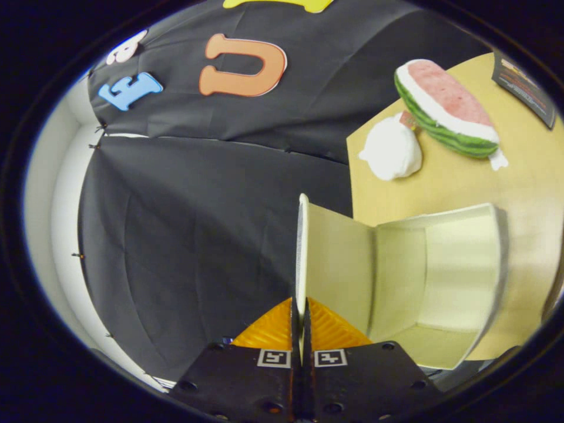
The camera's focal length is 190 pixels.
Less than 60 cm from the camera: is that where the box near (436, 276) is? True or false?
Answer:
true
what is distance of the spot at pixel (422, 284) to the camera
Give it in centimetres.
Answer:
28
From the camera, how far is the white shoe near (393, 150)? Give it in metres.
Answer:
0.34
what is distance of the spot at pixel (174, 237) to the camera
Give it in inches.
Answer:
32
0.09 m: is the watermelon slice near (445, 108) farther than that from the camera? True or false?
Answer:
true
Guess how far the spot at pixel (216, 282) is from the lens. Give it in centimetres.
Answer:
86
